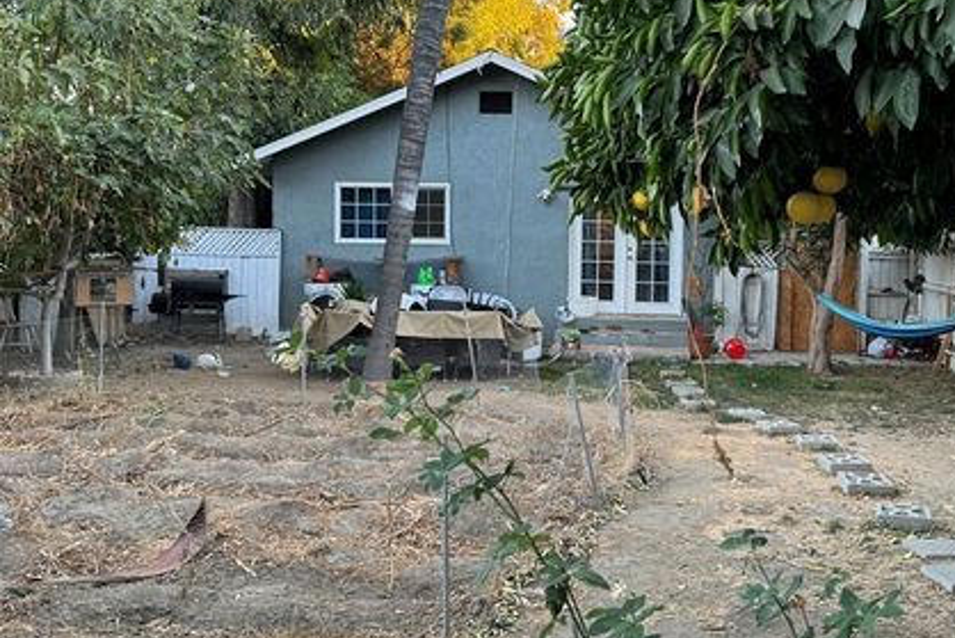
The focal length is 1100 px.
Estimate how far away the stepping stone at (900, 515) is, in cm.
618.4
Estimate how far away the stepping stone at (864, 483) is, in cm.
701.6
